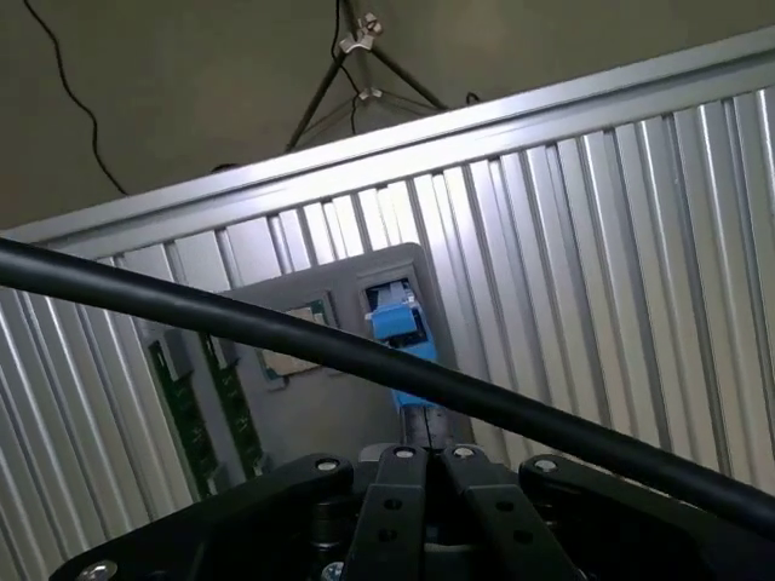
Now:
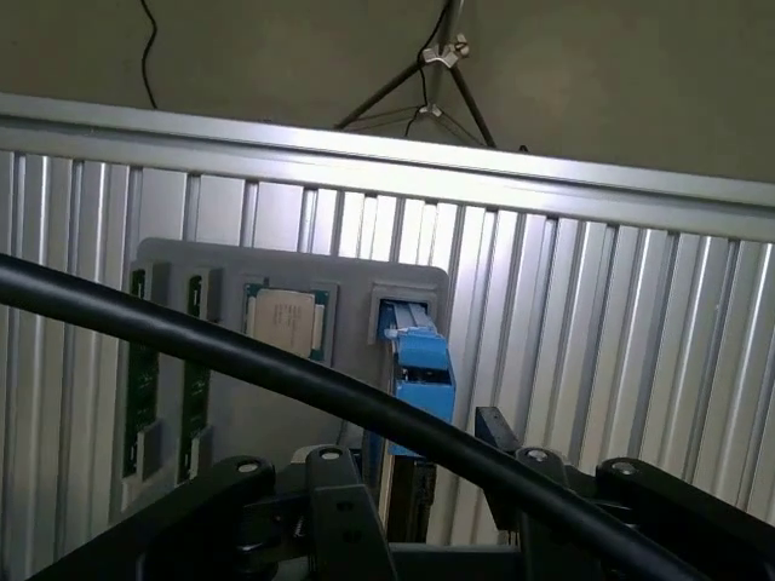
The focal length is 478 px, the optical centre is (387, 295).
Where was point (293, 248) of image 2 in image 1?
[278, 273]
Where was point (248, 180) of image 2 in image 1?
[217, 229]
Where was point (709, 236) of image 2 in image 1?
[642, 121]
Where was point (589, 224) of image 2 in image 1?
[529, 152]
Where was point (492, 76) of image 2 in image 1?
[416, 38]
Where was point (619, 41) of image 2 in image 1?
out of view
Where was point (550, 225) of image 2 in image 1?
[495, 166]
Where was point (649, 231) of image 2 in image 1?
[586, 137]
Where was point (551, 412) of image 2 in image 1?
[559, 331]
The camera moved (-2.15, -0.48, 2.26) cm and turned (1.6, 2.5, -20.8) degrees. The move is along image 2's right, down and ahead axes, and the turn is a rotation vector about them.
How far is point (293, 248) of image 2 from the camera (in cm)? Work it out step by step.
Match in image 1: (278, 273)
Lens distortion: small
Without the rotation = (278, 273) rotated by (-1.6, -2.5, 20.8) degrees = (269, 245)
Disparity in x = 269 − 293 = -24 px
Pixels from centre = 269 − 387 = -118 px
Depth = (focal length × move right − pixels from centre × move ahead) ÷ disparity = (478 × (-2.15) − (-118) × 2.26) ÷ (-24) = (-1027.7 − (-266.68)) ÷ (-24) = -761.02 ÷ (-24) = 31.7 cm
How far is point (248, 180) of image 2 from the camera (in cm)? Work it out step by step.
Match in image 1: (217, 229)
Lens distortion: small
Without the rotation = (217, 229) rotated by (-1.6, -2.5, 20.8) degrees = (227, 181)
Disparity in x = 227 − 248 = -21 px
Pixels from centre = 227 − 387 = -160 px
Depth = (focal length × move right − pixels from centre × move ahead) ÷ disparity = (478 × (-2.15) − (-160) × 2.26) ÷ (-21) = (-1027.7 − (-361.6)) ÷ (-21) = -666.1 ÷ (-21) = 31.7 cm
